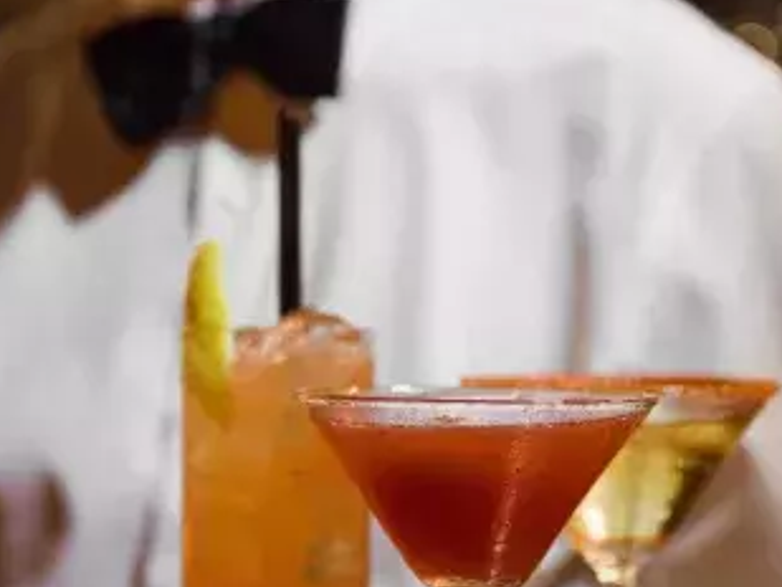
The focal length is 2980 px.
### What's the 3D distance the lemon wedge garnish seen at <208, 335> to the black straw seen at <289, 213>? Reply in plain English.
Somewhere around 4.9cm.

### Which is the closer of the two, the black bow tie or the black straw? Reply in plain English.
It's the black straw.

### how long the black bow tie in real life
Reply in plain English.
About 9.9cm.

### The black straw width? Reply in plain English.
Close to 0.6cm.

